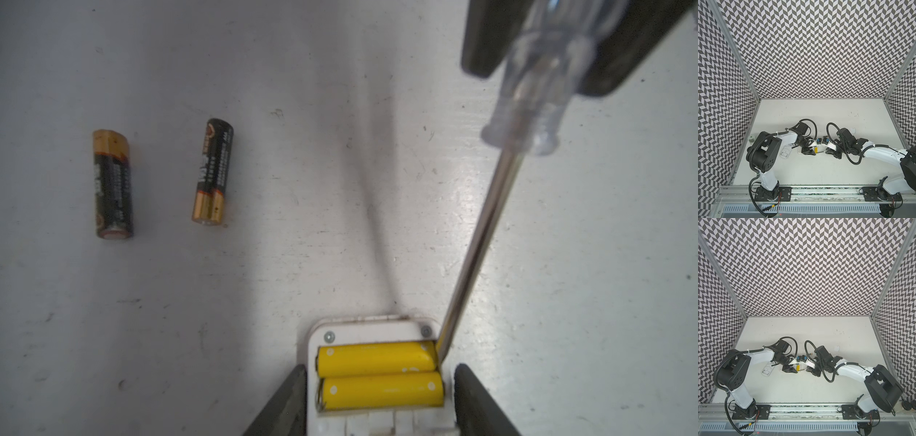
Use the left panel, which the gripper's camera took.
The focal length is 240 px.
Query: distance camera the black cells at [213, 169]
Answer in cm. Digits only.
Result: 10.2
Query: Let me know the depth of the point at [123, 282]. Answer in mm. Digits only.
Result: 101
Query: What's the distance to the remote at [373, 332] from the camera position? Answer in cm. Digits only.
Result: 9.3
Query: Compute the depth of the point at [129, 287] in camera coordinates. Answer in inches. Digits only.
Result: 4.0
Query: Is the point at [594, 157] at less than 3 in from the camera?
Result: Nope.
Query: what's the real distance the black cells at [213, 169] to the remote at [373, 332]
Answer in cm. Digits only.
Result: 9.1
